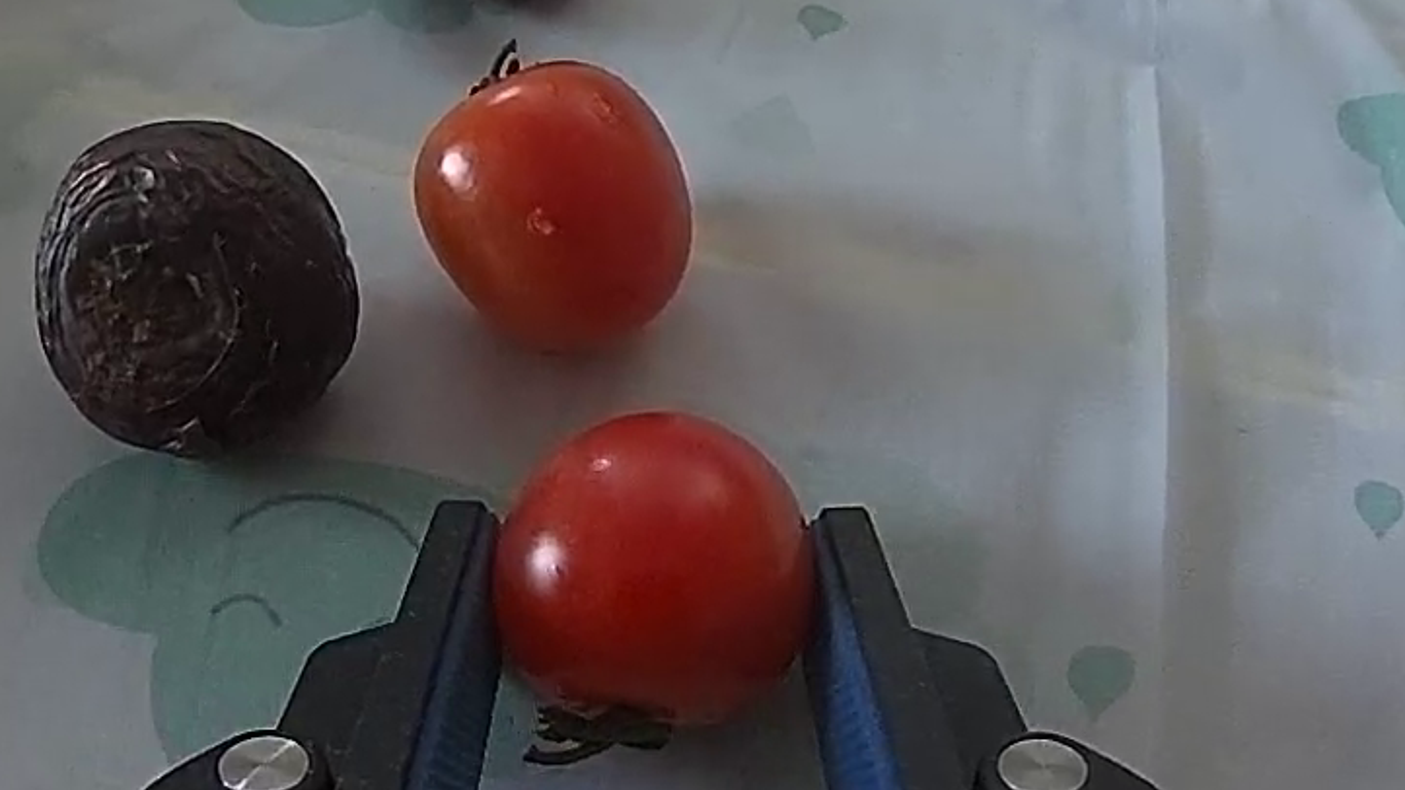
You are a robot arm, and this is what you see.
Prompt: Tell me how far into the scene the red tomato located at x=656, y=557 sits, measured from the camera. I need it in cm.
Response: I'd say 10.3 centimeters.

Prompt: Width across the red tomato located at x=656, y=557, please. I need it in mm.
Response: Just about 30 millimeters.

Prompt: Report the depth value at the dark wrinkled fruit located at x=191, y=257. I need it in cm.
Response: Close to 12.7 centimeters.

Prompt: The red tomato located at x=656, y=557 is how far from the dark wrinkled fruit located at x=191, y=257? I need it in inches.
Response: It's about 2.5 inches.

